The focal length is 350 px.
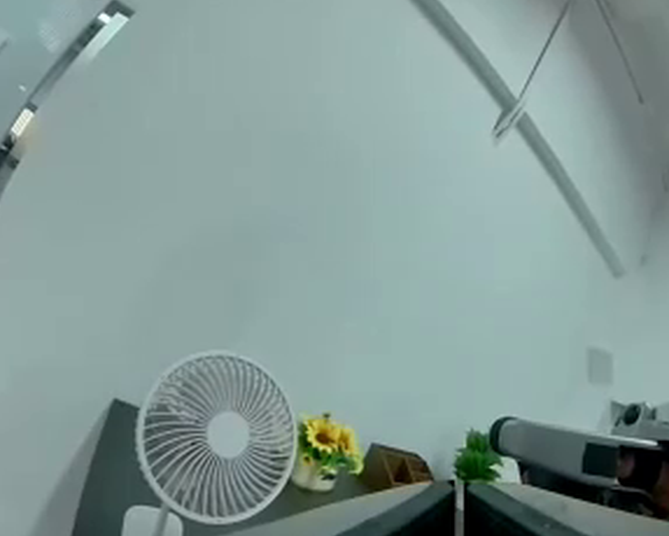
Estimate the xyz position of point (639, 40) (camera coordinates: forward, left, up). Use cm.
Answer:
(124.9, -148.6, 131.1)

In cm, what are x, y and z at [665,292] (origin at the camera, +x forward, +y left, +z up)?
(134.6, -177.3, -8.8)

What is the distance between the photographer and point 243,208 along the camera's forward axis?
2.844 feet

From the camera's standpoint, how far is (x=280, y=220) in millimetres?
902

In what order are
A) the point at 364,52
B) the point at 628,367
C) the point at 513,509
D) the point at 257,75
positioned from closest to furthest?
the point at 513,509, the point at 257,75, the point at 364,52, the point at 628,367

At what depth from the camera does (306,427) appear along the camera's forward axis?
2.618 feet

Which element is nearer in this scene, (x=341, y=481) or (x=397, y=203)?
(x=341, y=481)

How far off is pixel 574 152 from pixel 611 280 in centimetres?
83.4

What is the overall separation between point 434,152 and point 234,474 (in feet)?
3.31

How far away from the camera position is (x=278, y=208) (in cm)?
89.6

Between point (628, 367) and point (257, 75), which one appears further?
point (628, 367)

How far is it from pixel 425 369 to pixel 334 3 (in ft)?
3.71

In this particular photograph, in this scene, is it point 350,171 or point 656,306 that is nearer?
point 350,171

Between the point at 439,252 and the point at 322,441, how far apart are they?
65.9 centimetres

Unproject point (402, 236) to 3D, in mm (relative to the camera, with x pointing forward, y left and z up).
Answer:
(1025, -194, 95)

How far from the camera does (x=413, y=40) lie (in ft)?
3.23

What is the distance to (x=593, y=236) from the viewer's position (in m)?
1.40

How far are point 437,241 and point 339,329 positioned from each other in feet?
1.35

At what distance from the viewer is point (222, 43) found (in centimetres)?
81.0

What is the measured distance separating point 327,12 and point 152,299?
83.9cm

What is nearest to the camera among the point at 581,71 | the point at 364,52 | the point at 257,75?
the point at 257,75

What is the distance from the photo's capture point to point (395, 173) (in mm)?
1001

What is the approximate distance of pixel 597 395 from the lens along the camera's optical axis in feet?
4.64
